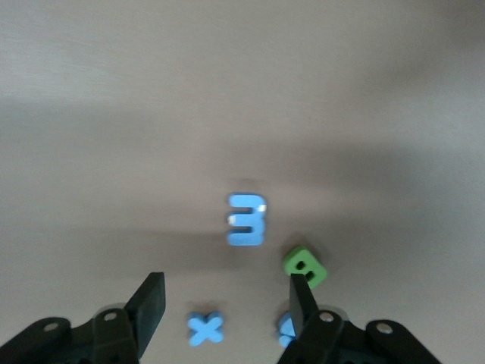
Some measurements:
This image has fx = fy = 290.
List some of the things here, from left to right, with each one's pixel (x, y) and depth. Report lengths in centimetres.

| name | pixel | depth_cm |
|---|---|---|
| blue plastic piece | [202, 327] | 21.4 |
| blue plastic piece | [250, 224] | 20.2 |

